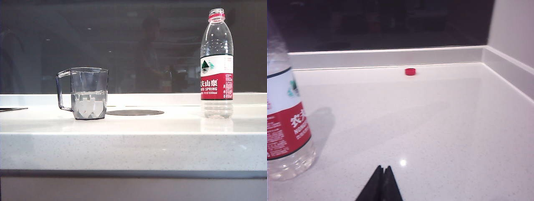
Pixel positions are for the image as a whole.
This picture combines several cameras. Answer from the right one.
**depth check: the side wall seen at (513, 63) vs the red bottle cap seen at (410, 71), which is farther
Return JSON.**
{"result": "red bottle cap"}

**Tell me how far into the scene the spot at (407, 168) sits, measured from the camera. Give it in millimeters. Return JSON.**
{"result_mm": 238}

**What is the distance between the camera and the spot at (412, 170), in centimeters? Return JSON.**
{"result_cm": 23.7}

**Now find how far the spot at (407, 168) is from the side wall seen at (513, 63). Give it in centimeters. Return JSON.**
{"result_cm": 38.8}

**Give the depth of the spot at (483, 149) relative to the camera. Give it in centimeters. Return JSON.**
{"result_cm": 26.5}

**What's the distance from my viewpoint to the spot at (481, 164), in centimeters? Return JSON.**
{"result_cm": 24.1}

